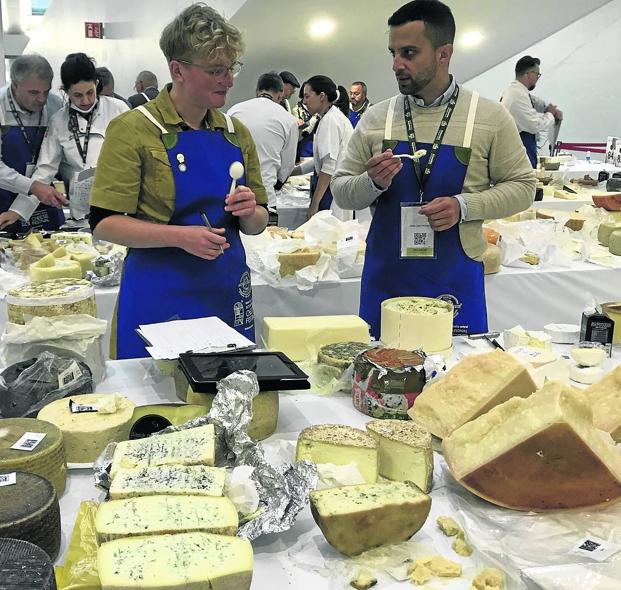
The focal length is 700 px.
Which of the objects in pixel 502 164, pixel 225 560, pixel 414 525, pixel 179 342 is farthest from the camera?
pixel 502 164

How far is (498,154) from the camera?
8.24ft

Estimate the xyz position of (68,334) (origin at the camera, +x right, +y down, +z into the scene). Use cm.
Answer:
(-63, 10, 181)

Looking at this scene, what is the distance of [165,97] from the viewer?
2.11 meters

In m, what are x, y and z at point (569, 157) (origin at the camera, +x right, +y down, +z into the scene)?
(3.16, -1.69, 8.43)

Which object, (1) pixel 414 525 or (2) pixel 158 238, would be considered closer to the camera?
(1) pixel 414 525

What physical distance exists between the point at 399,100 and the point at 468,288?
2.46 ft

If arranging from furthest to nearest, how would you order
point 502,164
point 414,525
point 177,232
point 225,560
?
point 502,164 > point 177,232 > point 414,525 > point 225,560

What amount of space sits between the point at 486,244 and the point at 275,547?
179 centimetres

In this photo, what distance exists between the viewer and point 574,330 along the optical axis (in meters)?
2.19

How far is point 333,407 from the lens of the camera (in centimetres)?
167

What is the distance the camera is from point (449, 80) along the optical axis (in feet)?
8.21

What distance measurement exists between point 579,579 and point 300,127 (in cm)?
693

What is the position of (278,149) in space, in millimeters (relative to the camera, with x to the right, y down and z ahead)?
(-236, -1088, 5179)

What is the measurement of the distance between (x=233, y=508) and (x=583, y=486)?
592 millimetres

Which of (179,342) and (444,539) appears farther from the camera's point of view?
(179,342)

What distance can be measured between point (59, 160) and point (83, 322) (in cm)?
254

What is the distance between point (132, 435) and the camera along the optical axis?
4.43 ft

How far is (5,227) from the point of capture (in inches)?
154

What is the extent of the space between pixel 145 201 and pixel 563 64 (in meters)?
12.6

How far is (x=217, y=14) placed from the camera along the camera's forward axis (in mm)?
2034

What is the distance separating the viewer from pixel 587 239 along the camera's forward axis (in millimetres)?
3830

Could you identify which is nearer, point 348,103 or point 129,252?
point 129,252
